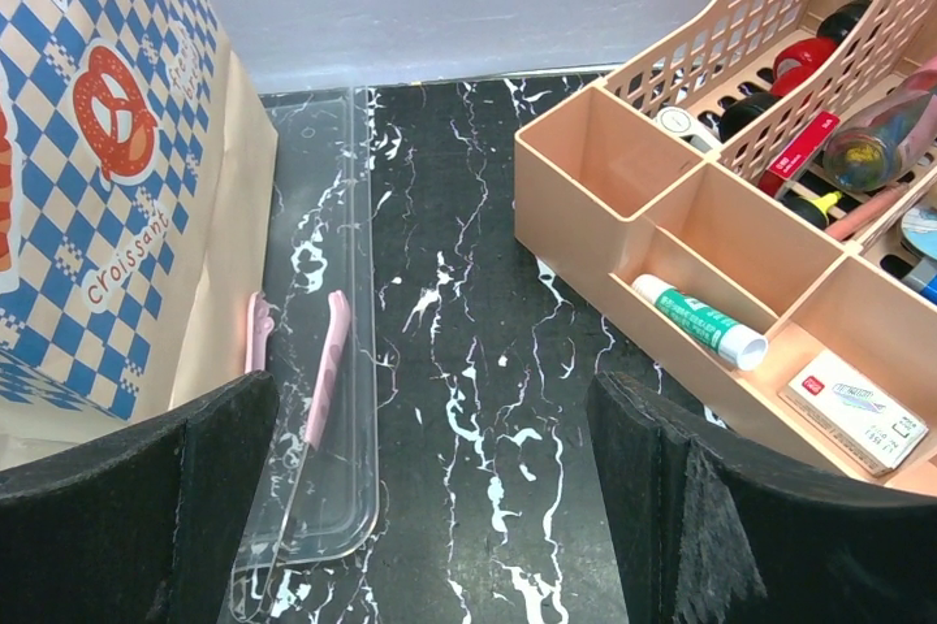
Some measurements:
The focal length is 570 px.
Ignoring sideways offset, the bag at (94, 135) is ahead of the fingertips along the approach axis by 0.10m.
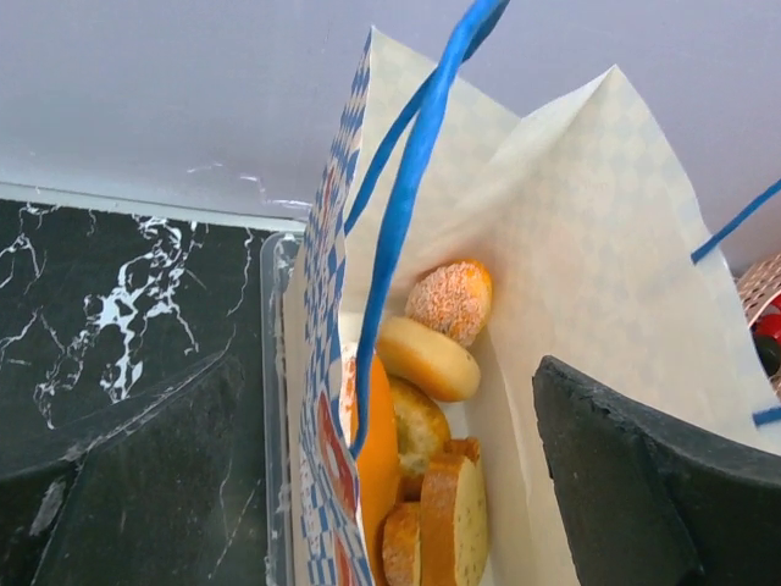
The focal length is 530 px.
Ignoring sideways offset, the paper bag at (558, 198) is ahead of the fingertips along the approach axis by 0.17m.
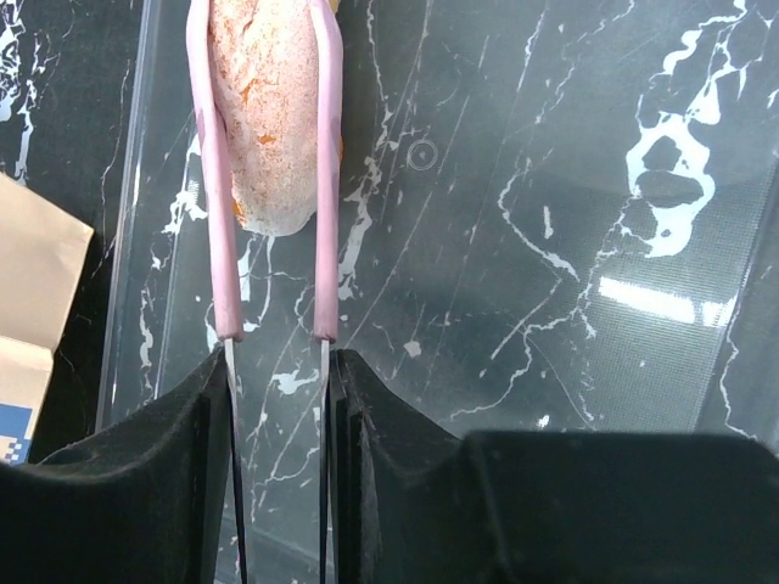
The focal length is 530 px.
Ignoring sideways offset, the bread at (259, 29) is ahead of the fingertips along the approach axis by 0.06m.
